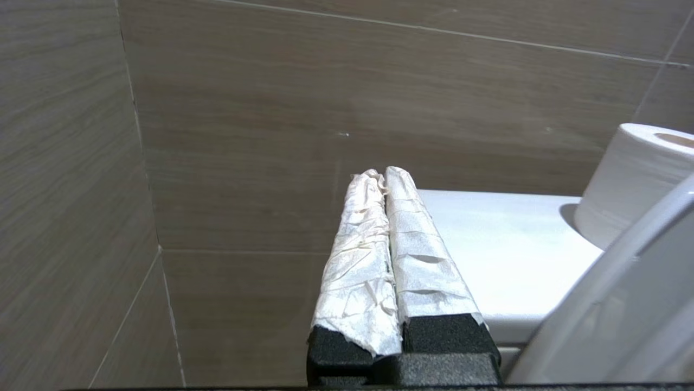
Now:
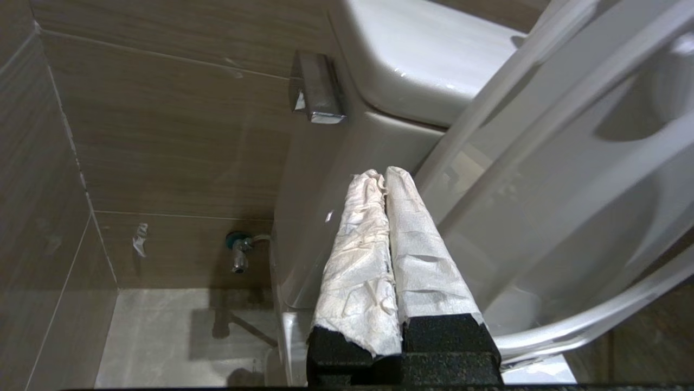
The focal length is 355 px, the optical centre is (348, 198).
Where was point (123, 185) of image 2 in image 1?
[213, 360]
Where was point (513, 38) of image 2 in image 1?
[560, 208]
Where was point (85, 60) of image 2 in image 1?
[191, 266]
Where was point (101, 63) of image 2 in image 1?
[202, 266]
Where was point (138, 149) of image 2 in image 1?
[227, 328]
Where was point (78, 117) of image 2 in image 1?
[181, 309]
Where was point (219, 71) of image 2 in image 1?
[295, 257]
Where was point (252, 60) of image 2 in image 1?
[322, 244]
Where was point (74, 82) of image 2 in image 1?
[181, 283]
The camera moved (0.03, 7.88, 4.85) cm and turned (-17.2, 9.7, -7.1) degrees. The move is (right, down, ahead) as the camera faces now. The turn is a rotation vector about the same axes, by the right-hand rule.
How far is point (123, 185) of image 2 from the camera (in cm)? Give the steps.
Match in image 1: (213, 360)
Lens distortion: small
With the camera's turn undone = (213, 360) rotated by (17.2, -9.7, 7.1) degrees = (140, 231)
Shift in y = 231 - 185 = 46 px
Pixels from centre = 231 - 198 = 33 px
Depth = (focal length * move down - pixels from centre * move ahead) / shift = (355 * 7.88 - 33 * 4.85) / 46 = (2797.4 - 160.05) / 46 = 2637.35 / 46 = 57.3 cm
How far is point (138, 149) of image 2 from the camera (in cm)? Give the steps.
Match in image 1: (227, 328)
Lens distortion: small
With the camera's turn undone = (227, 328) rotated by (17.2, -9.7, 7.1) degrees = (155, 202)
Shift in y = 202 - 149 = 53 px
Pixels from centre = 202 - 198 = 4 px
Depth = (focal length * move down - pixels from centre * move ahead) / shift = (355 * 7.88 - 4 * 4.85) / 53 = (2797.4 - 19.4) / 53 = 2778 / 53 = 52.4 cm
